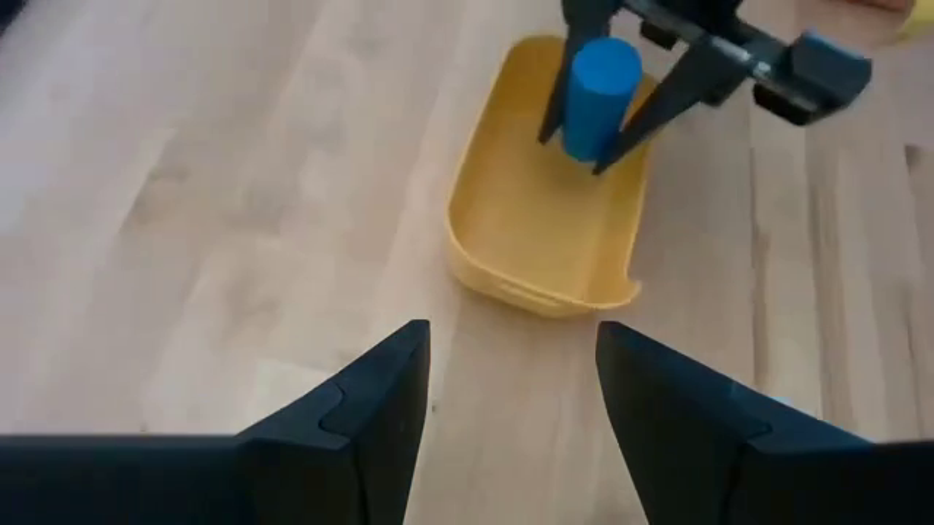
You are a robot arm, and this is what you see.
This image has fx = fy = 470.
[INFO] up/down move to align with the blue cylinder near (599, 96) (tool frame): 2.2 in up
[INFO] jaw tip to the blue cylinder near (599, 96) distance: 5.8 in
